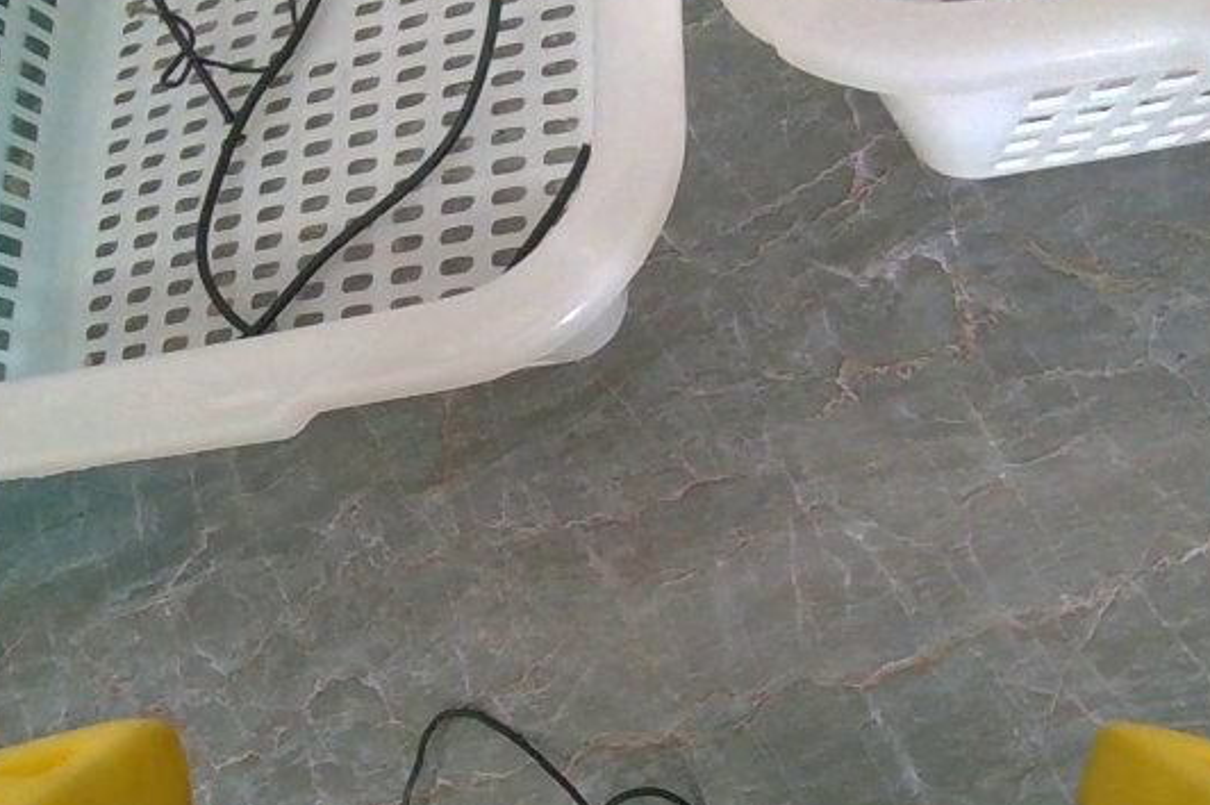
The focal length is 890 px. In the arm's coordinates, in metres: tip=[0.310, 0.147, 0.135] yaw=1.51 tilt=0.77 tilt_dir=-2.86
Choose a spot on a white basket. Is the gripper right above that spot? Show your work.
White basket: at (60, 335)
Spot straight below the gripper: (795, 713)
Gap right in the image ≈ -0.226 m
Gap up in the image ≈ 0.112 m
Image right, in the arm's axes = (cos(yaw), sin(yaw)) = (cos(1.51), sin(1.51)) = (0.061, 0.998)
Image up, in the arm's axes = (-sin(yaw), cos(yaw)) = (-0.998, 0.061)
Move = gap right × image right + gap up × image up = -0.226 × (0.061, 0.998) + 0.112 × (-0.998, 0.061) = (-0.126, -0.219) m
Goal = tip + move = (0.310, 0.147) + (-0.126, -0.219) = (0.184, -0.072) m
Distance to move = √((-0.126)² + (-0.219)²) = 0.253 m
Lined up (within 0.02 m)? 0.253 ≥ 0.02, so no
